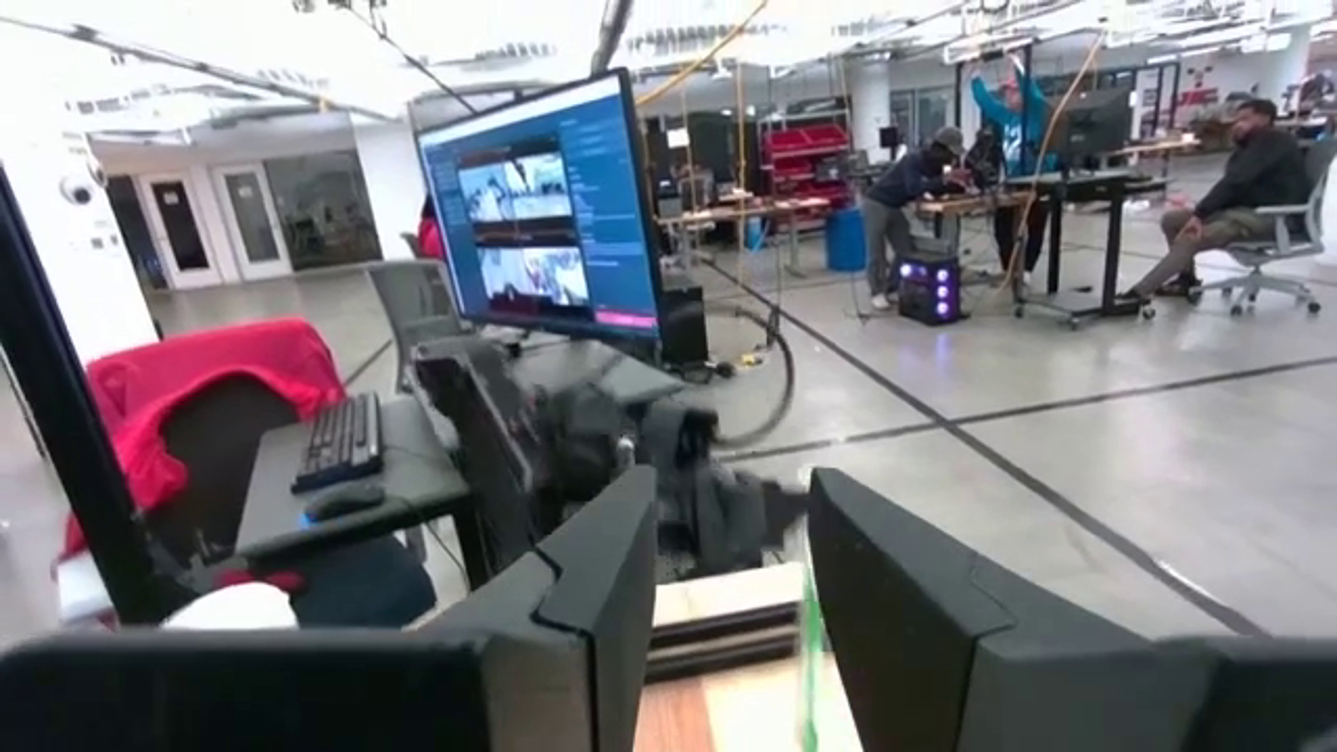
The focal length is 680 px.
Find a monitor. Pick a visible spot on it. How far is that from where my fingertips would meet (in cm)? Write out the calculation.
Where the fingertips would meet: pixel (734, 493), depth ≈ 10.9 cm
Monitor: pixel (531, 166), depth ≈ 117.2 cm
Ahead = object depth - fingertip depth = 117.2 - 10.9 = 106.3 cm
Right of the fingertips ≈ -24.7 cm
Down from the fingertips ≈ -38.5 cm
Straight-line distance = √(ahead² + right² + down²) = √(106.3² + (-24.7)² + (-38.5)²) = 115.7 cm
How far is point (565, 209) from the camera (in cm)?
114.3
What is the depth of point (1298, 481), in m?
2.555
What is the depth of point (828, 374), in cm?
411.0
